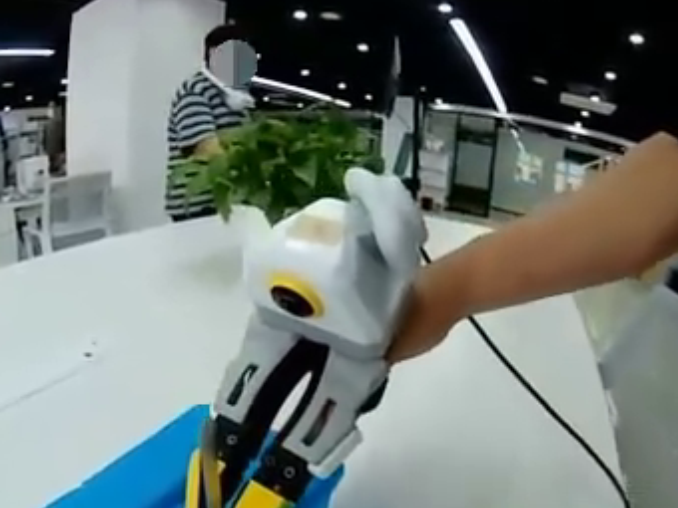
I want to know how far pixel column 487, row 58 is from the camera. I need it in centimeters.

~467.1 cm.

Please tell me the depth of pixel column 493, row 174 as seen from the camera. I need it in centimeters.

~579.4 cm.

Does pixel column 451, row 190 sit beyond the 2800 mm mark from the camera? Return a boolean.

True

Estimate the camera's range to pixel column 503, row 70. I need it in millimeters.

~4929 mm.

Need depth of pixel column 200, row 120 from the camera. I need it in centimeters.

~152.0 cm.

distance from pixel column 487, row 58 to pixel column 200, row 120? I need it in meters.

~4.426 m.

